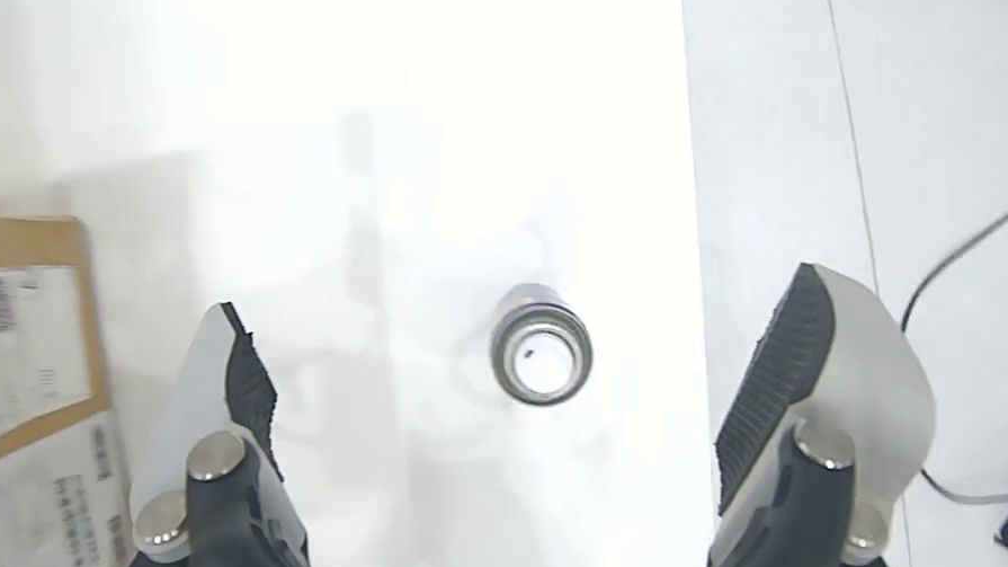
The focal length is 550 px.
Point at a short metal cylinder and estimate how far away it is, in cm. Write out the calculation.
Pixel: (541, 350)
Edge pixels: (490, 344), (590, 344)
Apparent span = 590 - 490 = 100 px
Real span ≈ 4.0 cm
Distance from the camera = focal length × real span / apparent span = 550 × 4.0 / 100 = 22.0 cm
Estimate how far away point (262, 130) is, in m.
0.305
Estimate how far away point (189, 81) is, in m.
0.301
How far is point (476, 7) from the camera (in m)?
0.306
